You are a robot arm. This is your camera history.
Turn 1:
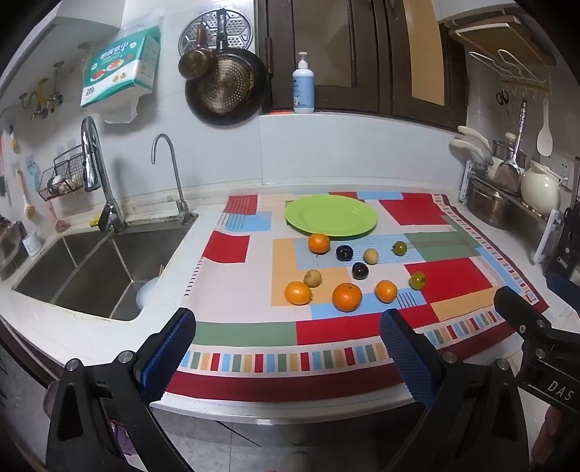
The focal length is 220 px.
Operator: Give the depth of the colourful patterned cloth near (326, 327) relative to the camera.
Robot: roughly 27.3 centimeters
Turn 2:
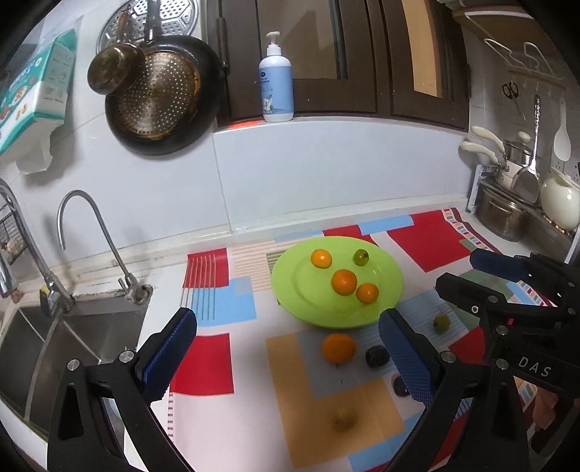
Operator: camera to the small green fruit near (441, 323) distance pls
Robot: roughly 24.3 centimeters
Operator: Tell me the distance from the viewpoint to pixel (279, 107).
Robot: roughly 34.4 centimeters
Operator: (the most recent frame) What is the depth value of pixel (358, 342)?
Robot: roughly 26.6 centimeters
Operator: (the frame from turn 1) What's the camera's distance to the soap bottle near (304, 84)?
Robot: roughly 47.8 centimeters
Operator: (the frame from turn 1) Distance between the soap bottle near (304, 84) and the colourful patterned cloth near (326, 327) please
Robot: roughly 57.0 centimeters
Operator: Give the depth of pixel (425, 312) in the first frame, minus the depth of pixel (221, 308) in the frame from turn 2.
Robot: -6.3 centimeters
